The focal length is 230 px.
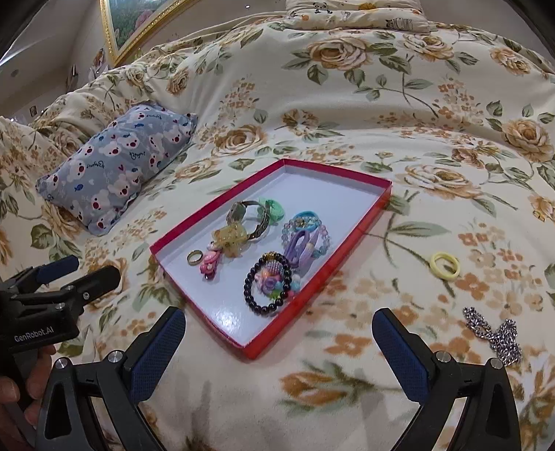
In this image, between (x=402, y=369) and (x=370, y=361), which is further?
(x=370, y=361)

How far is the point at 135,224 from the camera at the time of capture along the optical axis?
0.468 m

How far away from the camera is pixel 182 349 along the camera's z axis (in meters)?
0.167

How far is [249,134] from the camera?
2.091 ft

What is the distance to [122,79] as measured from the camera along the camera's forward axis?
2.147ft

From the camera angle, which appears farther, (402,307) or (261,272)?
(261,272)

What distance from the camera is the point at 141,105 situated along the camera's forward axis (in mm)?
673

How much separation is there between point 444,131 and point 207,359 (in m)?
0.661

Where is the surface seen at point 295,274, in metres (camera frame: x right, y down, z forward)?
(0.018, 0.049, 0.221)

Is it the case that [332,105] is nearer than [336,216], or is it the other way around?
[336,216]

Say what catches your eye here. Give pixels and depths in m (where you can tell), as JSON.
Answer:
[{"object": "shallow red cardboard tray", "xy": [324, 276], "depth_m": 0.206}, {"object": "yellow ring-shaped hair tie", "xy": [444, 265]}]

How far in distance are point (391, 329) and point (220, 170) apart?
0.559 metres

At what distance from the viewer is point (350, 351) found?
5.70 inches

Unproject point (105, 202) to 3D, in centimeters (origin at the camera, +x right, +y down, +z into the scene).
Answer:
(-48.8, -7.6, 50.2)

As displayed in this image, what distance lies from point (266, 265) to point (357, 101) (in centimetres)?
51.1

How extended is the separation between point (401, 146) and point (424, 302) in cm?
39.2

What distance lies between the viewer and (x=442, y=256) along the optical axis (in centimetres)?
19.7

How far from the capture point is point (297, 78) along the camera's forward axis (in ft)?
1.770
